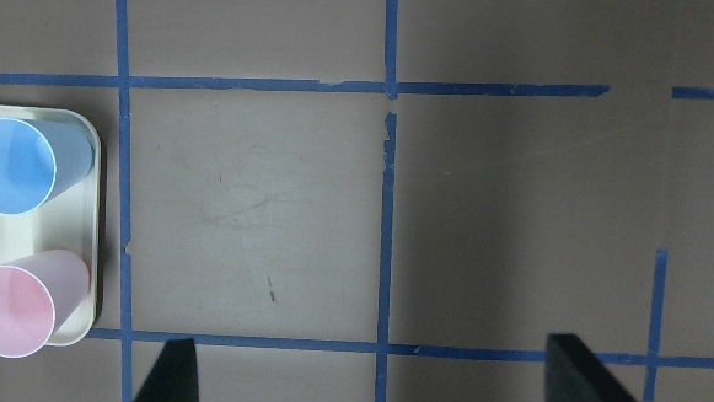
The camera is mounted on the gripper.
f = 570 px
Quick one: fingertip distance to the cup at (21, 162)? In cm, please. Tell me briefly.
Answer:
Measured at the fingertips, my distance to the cup at (21, 162) is 44.1 centimeters.
